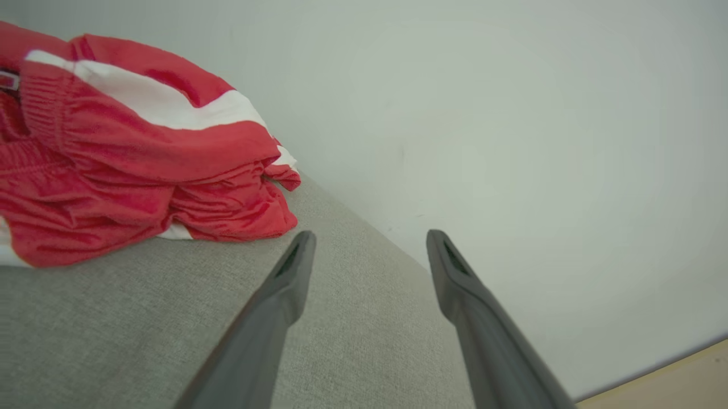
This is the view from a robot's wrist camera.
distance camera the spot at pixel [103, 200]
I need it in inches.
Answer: 5.3 in
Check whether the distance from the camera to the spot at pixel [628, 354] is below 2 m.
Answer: yes
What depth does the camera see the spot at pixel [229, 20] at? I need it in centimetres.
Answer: 52.9 cm
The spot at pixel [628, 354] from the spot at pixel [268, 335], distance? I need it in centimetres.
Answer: 150.4 cm
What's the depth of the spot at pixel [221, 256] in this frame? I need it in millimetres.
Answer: 205 mm
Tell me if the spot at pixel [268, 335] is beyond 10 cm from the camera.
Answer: no
